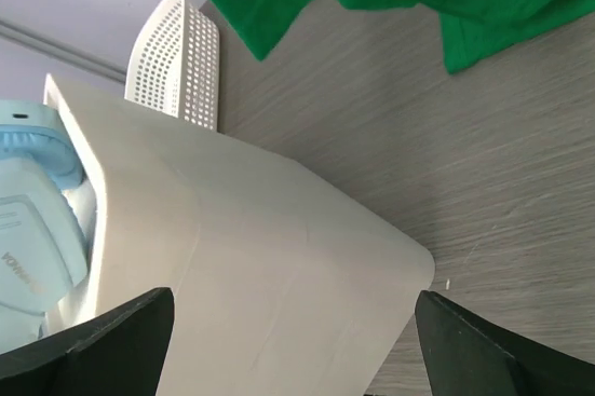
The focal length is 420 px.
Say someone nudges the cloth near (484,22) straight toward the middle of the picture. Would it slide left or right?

left

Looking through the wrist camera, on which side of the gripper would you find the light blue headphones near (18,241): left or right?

left

